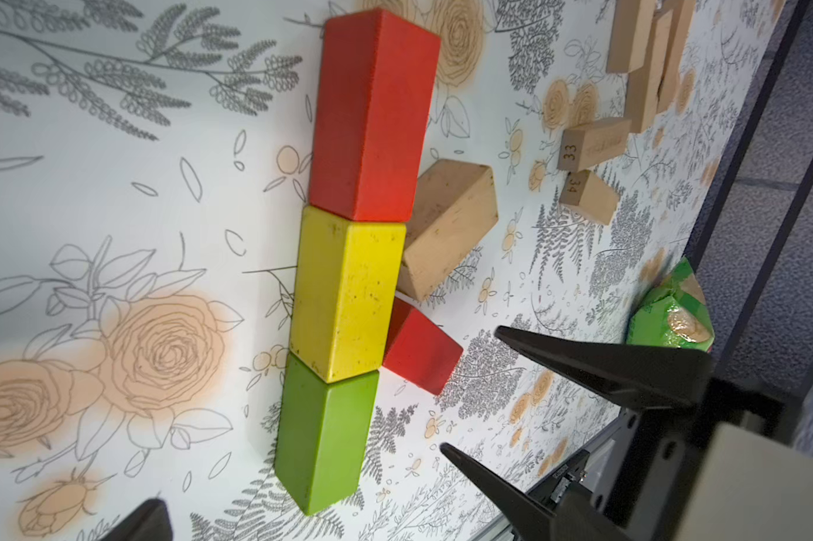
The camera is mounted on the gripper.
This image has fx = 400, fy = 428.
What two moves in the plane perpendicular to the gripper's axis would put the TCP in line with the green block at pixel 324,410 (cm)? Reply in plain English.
To center the green block at pixel 324,410 on the tool axis, the gripper moves 1.2 centimeters left and 2.1 centimeters down.
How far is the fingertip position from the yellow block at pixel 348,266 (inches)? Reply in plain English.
The gap between the jaw tips and the yellow block at pixel 348,266 is about 2.9 inches.
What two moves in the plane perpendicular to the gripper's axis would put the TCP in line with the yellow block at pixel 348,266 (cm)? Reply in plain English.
The in-plane displacement from the gripper axis to the yellow block at pixel 348,266 amounts to 0.3 centimeters left and 3.3 centimeters up.
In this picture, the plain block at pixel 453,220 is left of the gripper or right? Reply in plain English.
Relative to my fingers, the plain block at pixel 453,220 is on my right.
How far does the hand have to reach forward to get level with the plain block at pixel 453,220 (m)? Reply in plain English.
Moving straight along its axis, the tool tip reaches the level of the plain block at pixel 453,220 after 0.102 meters.
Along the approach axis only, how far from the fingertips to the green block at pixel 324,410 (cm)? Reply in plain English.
Along where the gripper points, the separation between its tips and the green block at pixel 324,410 is 5.7 centimeters.
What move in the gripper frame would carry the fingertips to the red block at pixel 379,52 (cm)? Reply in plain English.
Using the gripper's own axes, the move from the fingertips to the red block at pixel 379,52 is 0.7 centimeters right, 9.5 centimeters up and 7.5 centimeters forward.
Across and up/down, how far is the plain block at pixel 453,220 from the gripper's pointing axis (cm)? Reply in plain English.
The in-plane displacement from the gripper axis to the plain block at pixel 453,220 amounts to 4.2 centimeters right and 3.7 centimeters up.
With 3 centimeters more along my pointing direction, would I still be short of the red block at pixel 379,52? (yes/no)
yes
